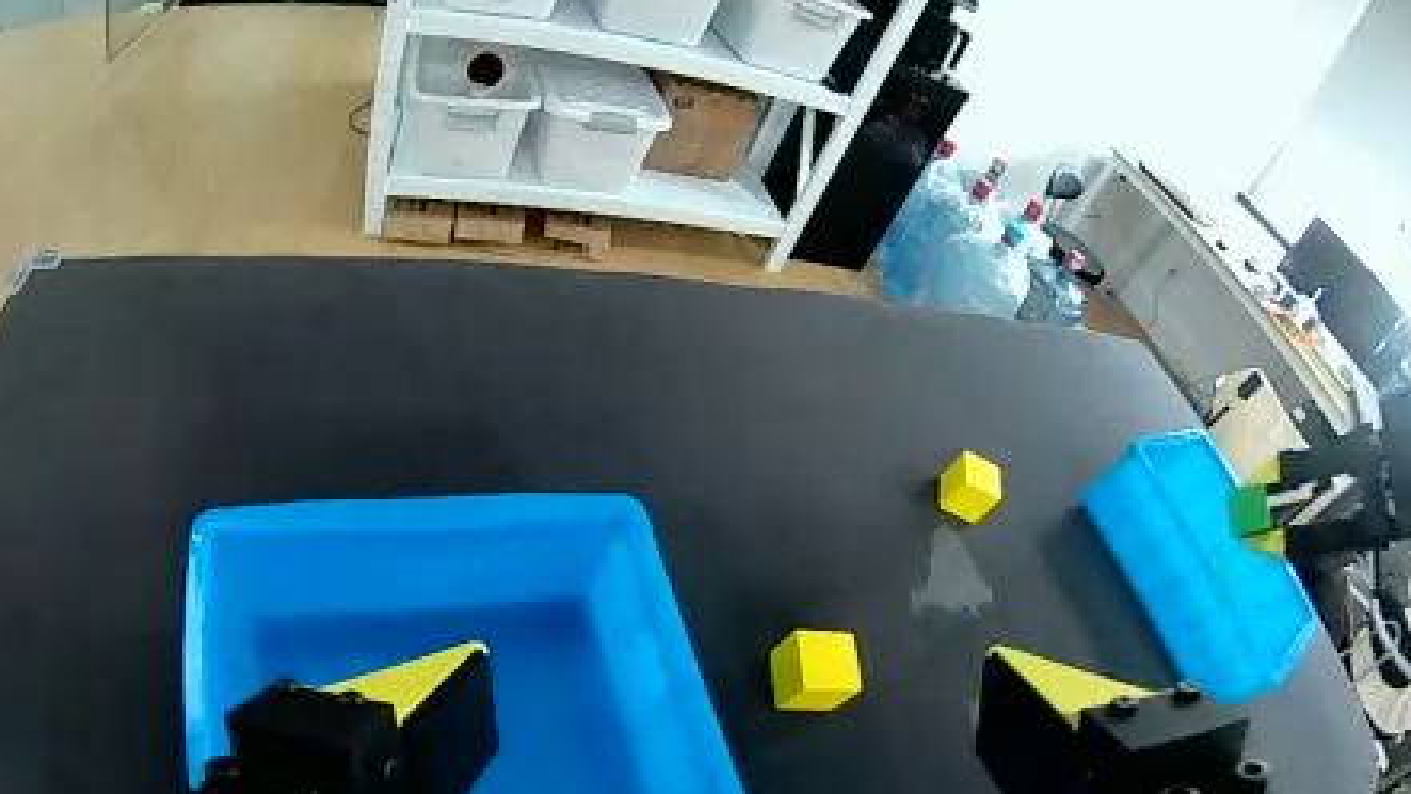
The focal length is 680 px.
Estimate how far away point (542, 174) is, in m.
1.466
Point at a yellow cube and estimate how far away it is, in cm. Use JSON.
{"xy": [814, 667], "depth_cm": 28.3}
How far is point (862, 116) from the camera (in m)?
1.567
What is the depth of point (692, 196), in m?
1.704
